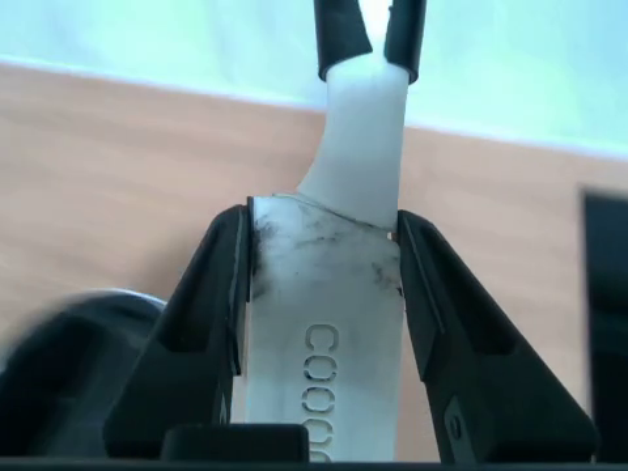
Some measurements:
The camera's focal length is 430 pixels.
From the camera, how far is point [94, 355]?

0.271 m

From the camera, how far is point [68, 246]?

0.566 m

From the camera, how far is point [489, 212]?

0.566 m

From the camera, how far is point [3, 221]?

0.599 m

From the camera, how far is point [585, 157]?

0.610 m

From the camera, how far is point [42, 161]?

0.666 m

